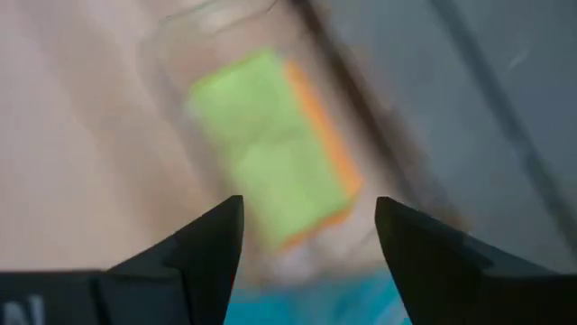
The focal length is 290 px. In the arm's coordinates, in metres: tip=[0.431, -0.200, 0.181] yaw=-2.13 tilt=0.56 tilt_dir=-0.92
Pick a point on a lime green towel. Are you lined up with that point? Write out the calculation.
Lime green towel: pixel (243, 104)
Spot straight below the gripper: (265, 212)
Error right in the picture ≈ -0.020 m
Error up in the picture ≈ 0.087 m
Picture right, in the arm's axes = (cos(yaw), sin(yaw)) = (cos(-2.13), sin(-2.13)) = (-0.531, -0.848)
Picture up, in the arm's axes = (-sin(yaw), cos(yaw)) = (0.848, -0.531)
Move = error right * picture right + error up * picture up = -0.020 * (-0.531, -0.848) + 0.087 * (0.848, -0.531) = (0.084, -0.029) m
Goal = tip + move = (0.431, -0.200) + (0.084, -0.029) = (0.515, -0.229) m
Length of the move = sqrt(0.084^2 + (-0.029)^2) = 0.089 m
Lined up (within 0.02 m)? 0.089 >= 0.02, so no
